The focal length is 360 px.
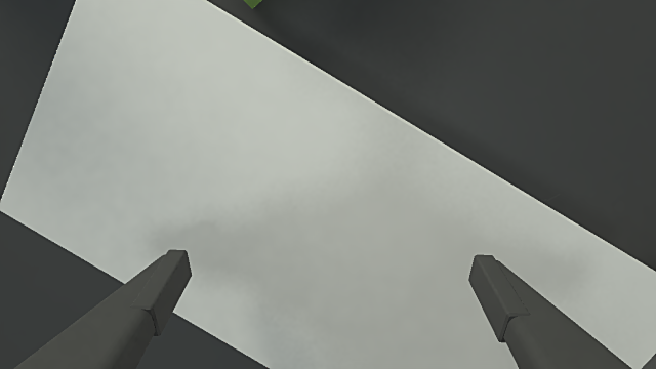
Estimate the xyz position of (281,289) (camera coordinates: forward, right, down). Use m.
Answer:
(0.124, -0.016, 0.037)

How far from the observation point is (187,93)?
114mm

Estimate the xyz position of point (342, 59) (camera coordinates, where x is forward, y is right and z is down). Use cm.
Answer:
(15.6, 0.7, -5.5)

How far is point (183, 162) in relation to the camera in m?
0.12

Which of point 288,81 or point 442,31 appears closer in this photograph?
point 288,81

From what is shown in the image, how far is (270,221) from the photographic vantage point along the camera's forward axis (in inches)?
4.73

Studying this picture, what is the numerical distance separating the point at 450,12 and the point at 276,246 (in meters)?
0.12

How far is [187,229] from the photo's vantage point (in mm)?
123

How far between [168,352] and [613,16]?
0.26 metres

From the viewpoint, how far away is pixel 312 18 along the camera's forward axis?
0.504 ft

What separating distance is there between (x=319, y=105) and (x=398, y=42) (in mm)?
64

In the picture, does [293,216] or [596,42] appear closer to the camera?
[293,216]

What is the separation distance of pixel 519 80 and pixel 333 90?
9.0 cm

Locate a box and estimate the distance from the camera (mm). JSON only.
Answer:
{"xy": [293, 201], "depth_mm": 118}

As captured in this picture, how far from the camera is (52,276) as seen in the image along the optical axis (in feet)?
0.62

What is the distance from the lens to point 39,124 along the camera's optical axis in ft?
0.40

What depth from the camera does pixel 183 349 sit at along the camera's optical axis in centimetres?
19.1

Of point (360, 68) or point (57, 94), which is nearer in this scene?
point (57, 94)
